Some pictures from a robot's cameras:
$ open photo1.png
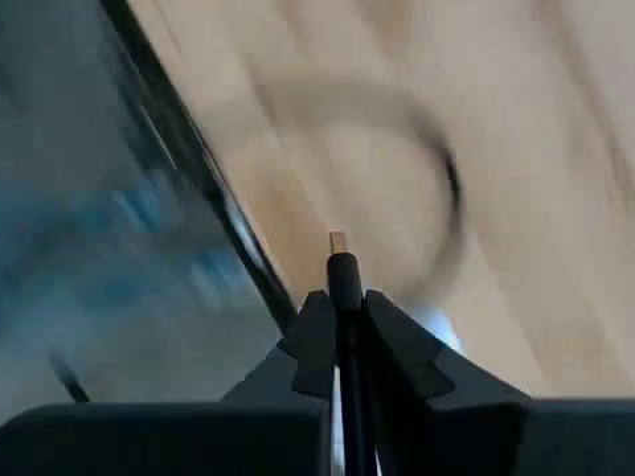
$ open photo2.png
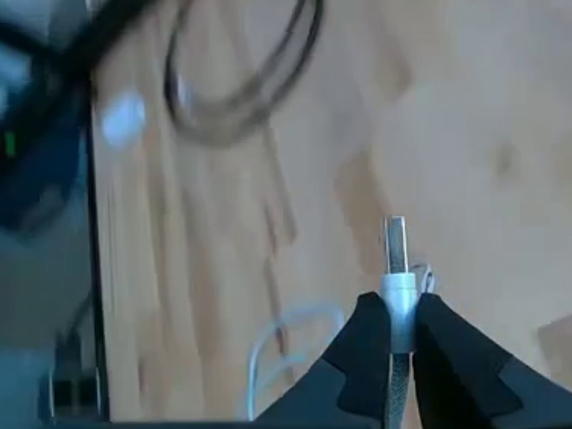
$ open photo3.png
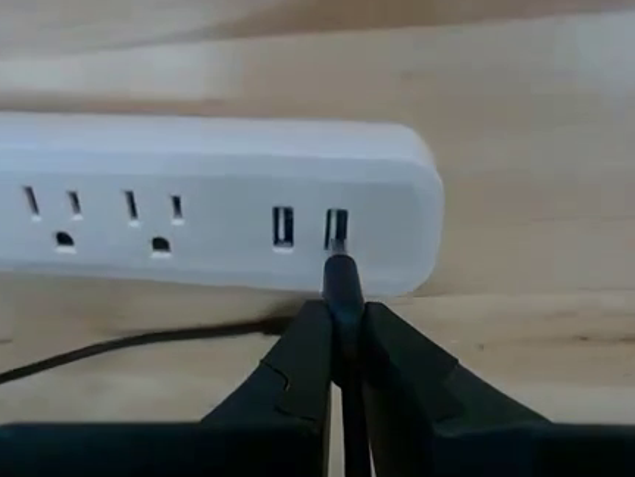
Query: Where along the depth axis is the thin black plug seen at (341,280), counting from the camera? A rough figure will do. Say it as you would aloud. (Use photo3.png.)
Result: eleven centimetres
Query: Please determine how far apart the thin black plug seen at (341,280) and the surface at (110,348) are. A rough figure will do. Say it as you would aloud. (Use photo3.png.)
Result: thirteen centimetres
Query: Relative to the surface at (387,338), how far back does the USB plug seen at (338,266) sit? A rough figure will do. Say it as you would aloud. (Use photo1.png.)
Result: three centimetres
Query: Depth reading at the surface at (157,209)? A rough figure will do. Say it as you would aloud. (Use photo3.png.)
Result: thirteen centimetres
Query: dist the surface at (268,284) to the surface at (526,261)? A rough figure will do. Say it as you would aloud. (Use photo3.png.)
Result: eight centimetres
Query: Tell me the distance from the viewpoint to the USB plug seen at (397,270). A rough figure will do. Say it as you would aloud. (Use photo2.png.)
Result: ten centimetres
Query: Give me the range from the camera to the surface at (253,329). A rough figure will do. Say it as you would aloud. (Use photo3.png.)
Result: eighteen centimetres
